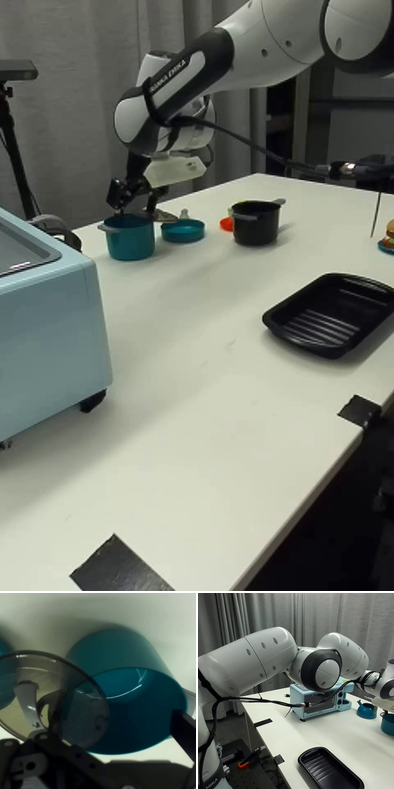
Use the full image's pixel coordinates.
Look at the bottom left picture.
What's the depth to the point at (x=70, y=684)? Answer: The camera is 0.144 m from the point at (x=70, y=684).
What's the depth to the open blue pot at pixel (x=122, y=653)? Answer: The camera is 0.164 m from the open blue pot at pixel (x=122, y=653).
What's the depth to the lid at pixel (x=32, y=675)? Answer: The camera is 0.140 m from the lid at pixel (x=32, y=675).
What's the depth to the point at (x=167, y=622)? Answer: The camera is 0.207 m from the point at (x=167, y=622).
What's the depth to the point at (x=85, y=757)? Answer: The camera is 0.090 m from the point at (x=85, y=757).
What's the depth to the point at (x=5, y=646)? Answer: The camera is 0.195 m from the point at (x=5, y=646).
